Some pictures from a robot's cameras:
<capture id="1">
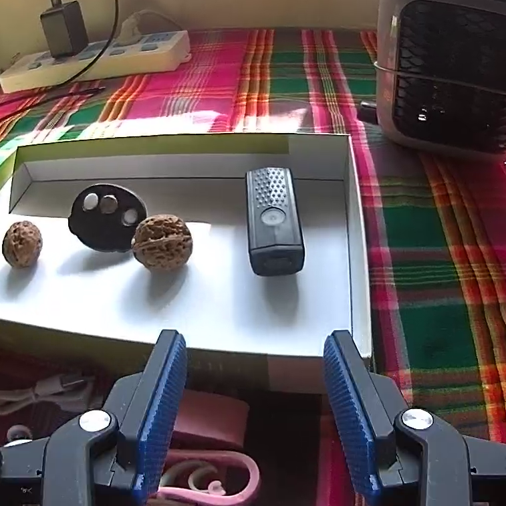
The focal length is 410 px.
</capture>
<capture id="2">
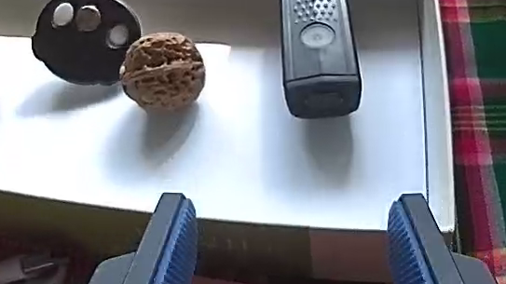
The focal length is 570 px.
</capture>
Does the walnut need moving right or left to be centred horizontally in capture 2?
Right.

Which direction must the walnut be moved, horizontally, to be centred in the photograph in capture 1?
Right.

